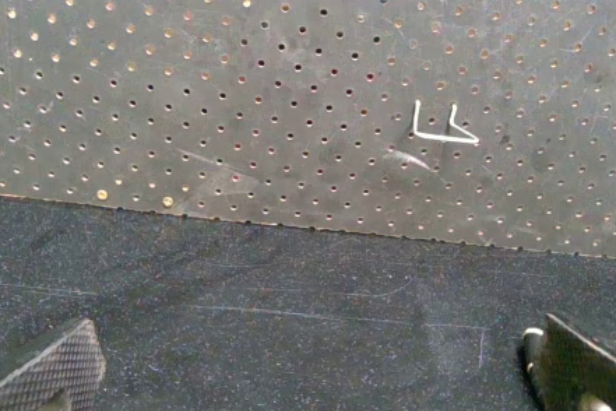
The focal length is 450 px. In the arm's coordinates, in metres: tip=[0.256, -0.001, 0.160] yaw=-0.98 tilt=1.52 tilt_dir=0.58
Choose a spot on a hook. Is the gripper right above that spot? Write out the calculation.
Hook: at (440, 137)
Where the gripper would land: below the image
Offset right in the image ≈ 0.098 m
Offset up in the image ≈ 0.239 m
Image right, in the arm's axes = (cos(yaw), sin(yaw)) = (cos(-0.98), sin(-0.98)) = (0.557, -0.830)
Image up, in the arm's axes = (-sin(yaw), cos(yaw)) = (0.830, 0.557)
Move = offset right × image right + offset up × image up = 0.098 × (0.557, -0.830) + 0.239 × (0.830, 0.557) = (0.253, 0.052) m
Target = tip + move = (0.256, -0.001) + (0.253, 0.052) = (0.509, 0.051) m
Distance to move = √(0.253² + 0.052²) = 0.258 m
Lined up (within 0.02 m)? 0.258 ≥ 0.02, so no
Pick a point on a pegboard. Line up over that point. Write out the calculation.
Pegboard: at (317, 65)
Where the gripper would land: below the image
Offset right in the image ≈ 0.001 m
Offset up in the image ≈ 0.255 m
Image right, in the arm's axes = (cos(yaw), sin(yaw)) = (cos(-0.98), sin(-0.98)) = (0.557, -0.830)
Image up, in the arm's axes = (-sin(yaw), cos(yaw)) = (0.830, 0.557)
Move = offset right × image right + offset up × image up = 0.001 × (0.557, -0.830) + 0.255 × (0.830, 0.557) = (0.212, 0.141) m
Target = tip + move = (0.256, -0.001) + (0.212, 0.141) = (0.468, 0.140) m
Distance to move = √(0.212² + 0.141²) = 0.255 m
Lined up before the move (within 0.02 m)? 0.255 ≥ 0.02, so no
